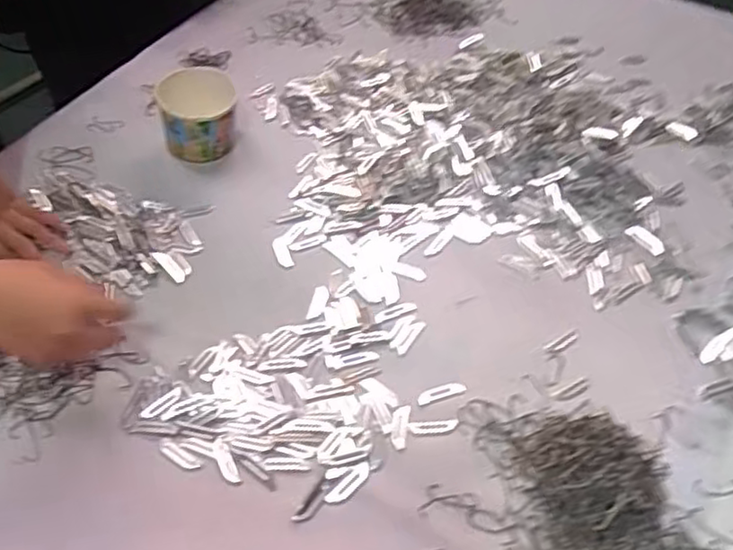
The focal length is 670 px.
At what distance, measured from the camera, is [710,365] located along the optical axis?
65.7 cm

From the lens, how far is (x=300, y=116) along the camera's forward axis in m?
0.823

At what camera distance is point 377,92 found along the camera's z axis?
86.9cm

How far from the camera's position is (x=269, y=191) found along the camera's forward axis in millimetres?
733

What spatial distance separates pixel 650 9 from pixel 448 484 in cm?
87.0

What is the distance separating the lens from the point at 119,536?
1.571ft

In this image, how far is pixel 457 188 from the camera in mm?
767

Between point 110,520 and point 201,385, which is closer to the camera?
point 110,520

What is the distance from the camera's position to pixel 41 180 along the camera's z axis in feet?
2.294

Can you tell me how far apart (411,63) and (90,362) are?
60.0 cm

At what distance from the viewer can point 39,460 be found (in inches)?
19.82

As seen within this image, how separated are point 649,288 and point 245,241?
0.405m

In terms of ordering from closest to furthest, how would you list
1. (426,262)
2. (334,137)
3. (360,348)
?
(360,348), (426,262), (334,137)

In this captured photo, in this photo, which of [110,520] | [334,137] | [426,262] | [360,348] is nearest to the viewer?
[110,520]

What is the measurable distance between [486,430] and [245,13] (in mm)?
724

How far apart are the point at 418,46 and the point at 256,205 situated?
0.401 meters

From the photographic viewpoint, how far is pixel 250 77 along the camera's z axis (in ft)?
2.839

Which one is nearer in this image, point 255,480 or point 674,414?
point 255,480

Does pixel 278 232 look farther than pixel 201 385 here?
Yes

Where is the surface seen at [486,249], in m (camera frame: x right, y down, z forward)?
(0.122, -0.027, 0.723)

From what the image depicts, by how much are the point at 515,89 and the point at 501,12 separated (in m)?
0.230

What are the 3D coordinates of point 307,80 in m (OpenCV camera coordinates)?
(-0.079, -0.255, 0.879)

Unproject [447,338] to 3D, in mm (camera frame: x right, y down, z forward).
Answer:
(73, 58, 637)
